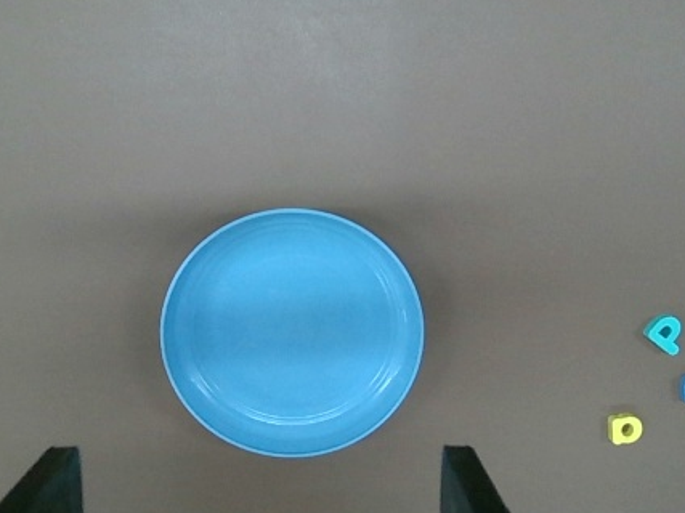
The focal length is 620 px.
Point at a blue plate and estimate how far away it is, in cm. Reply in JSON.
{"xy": [294, 324], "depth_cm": 48.5}
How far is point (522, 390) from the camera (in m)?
0.504
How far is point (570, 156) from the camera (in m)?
0.470
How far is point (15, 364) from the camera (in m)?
0.489
